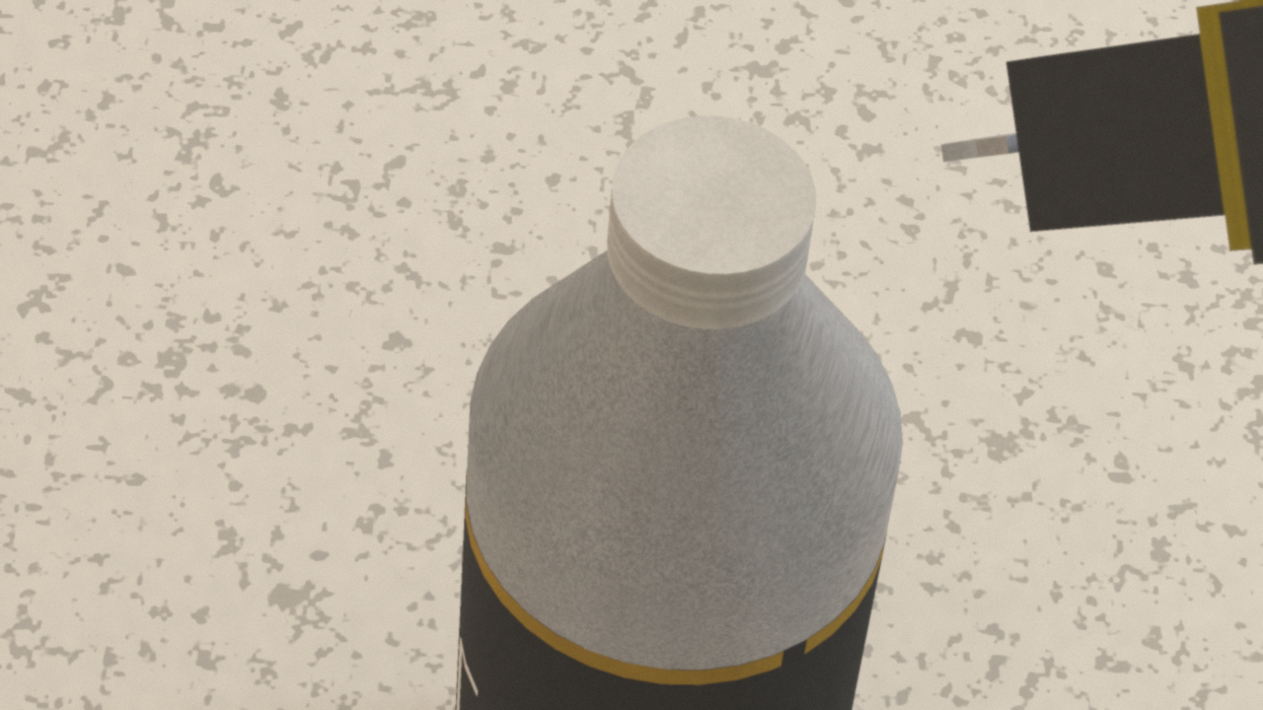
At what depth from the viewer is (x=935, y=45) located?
0.84m

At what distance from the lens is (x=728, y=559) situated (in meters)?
0.59

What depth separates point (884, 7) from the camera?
843mm

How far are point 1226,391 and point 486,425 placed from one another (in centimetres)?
23.2

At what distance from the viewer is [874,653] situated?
741 mm

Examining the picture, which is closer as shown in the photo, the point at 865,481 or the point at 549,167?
the point at 865,481

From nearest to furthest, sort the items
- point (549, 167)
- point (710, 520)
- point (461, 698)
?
point (710, 520) → point (461, 698) → point (549, 167)

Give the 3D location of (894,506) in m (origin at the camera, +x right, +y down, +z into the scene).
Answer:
(0.052, 0.030, 0.762)

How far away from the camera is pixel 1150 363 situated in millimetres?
787

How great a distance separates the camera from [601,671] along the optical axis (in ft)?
1.99

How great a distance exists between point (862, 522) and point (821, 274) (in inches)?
8.00

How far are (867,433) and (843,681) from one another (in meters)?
0.06

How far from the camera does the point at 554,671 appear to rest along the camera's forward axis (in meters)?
0.61

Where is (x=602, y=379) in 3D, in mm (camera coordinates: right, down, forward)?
(-4, 4, 580)

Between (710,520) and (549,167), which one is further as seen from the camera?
(549,167)

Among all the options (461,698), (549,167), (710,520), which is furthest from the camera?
(549,167)

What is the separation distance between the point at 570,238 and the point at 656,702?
20.4 centimetres

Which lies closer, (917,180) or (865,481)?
(865,481)

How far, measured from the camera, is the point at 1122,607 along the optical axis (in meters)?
0.75

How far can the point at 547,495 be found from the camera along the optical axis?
1.936 ft

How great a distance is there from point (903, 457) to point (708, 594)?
0.19 meters

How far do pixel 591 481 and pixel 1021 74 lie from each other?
161mm

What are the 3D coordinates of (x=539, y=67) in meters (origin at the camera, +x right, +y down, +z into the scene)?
(-0.020, -0.061, 0.826)
